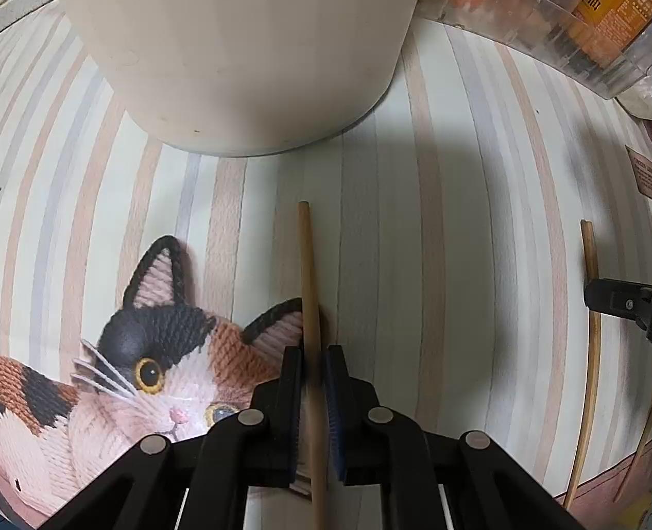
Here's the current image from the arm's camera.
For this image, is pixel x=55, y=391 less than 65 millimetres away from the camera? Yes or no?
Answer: No
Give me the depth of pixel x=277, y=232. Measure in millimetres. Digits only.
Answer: 138
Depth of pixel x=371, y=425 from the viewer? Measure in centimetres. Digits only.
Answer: 6.8
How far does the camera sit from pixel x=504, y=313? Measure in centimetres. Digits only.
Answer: 14.2
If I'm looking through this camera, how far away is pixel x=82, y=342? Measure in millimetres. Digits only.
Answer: 120
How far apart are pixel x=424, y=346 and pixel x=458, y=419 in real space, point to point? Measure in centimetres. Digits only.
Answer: 4.3
